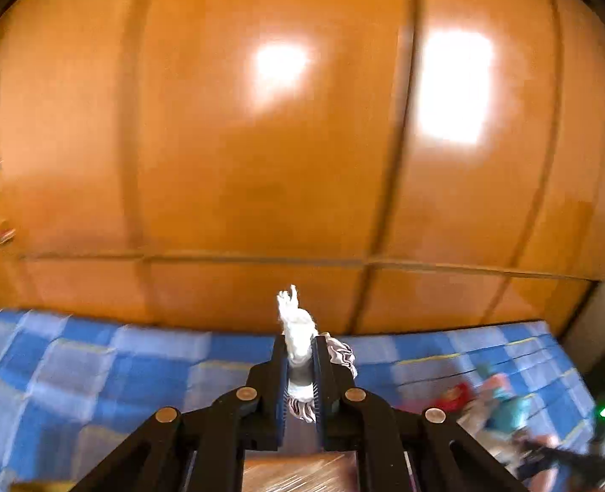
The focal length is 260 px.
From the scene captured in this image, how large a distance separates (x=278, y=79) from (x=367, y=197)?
0.210 meters

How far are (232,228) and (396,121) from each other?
28.5cm

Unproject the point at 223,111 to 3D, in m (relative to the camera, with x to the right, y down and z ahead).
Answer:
(-0.102, -0.179, 0.297)

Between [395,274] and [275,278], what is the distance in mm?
212

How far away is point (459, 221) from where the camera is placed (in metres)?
0.406

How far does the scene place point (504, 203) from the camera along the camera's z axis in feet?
1.296

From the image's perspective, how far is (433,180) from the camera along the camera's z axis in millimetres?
368

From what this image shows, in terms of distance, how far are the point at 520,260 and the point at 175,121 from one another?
2.448 ft

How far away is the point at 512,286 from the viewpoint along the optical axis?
50.2 centimetres

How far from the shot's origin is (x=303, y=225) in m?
0.386

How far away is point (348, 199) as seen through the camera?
373 millimetres

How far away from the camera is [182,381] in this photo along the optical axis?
13.31 inches

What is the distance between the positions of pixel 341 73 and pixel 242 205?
230 mm

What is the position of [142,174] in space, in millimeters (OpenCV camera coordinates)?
(-231, -110, 318)

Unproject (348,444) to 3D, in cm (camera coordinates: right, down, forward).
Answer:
(1.4, 5.8, 6.0)

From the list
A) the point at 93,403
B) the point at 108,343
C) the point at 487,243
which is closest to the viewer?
the point at 93,403

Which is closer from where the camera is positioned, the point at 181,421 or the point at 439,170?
the point at 181,421

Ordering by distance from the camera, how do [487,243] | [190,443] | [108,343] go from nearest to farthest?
[190,443], [108,343], [487,243]

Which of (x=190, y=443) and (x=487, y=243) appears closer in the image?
(x=190, y=443)

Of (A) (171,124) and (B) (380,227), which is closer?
(A) (171,124)

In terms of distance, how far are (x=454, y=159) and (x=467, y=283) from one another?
27.5cm

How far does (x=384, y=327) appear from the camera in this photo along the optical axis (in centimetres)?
50.4

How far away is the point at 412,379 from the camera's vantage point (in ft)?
1.273
